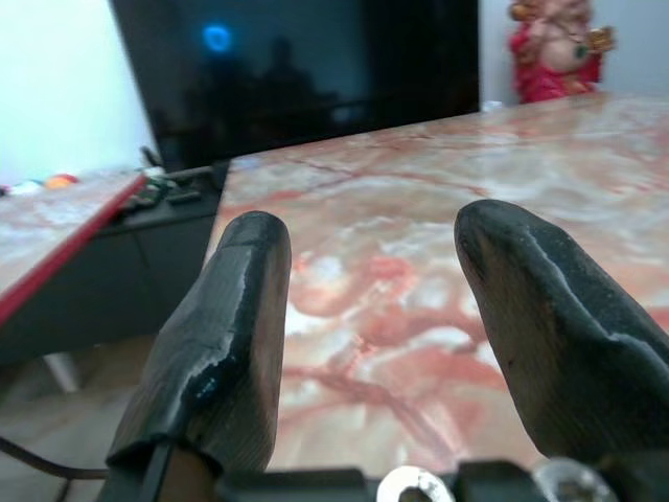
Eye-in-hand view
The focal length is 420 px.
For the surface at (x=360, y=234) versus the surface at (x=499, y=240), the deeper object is the surface at (x=360, y=234).
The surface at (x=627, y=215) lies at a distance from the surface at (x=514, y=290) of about 388 mm.
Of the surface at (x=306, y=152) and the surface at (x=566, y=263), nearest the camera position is the surface at (x=566, y=263).
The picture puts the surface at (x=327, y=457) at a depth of 186 mm.
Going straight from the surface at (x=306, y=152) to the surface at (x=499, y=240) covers 804 mm.
